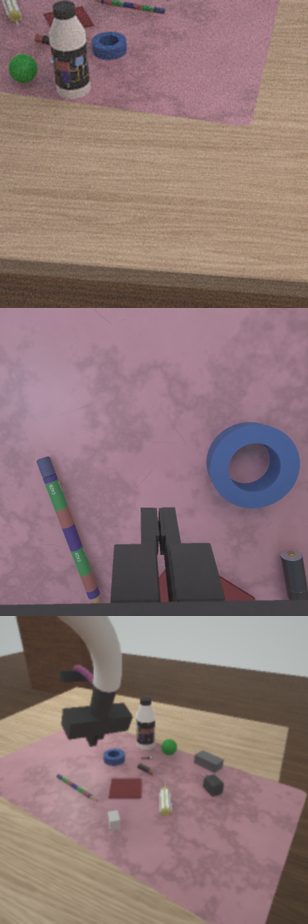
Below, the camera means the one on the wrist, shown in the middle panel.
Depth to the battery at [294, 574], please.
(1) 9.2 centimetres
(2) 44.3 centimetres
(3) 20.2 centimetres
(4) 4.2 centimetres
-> 3
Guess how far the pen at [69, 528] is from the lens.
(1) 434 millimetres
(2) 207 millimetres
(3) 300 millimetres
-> 2
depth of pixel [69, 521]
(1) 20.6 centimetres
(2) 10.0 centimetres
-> 1
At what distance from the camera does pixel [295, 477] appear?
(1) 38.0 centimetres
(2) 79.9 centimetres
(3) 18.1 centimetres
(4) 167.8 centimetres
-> 3
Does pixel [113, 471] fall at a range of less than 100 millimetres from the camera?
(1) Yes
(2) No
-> 2
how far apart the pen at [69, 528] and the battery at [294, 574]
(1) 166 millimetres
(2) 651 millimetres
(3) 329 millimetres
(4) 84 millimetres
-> 1
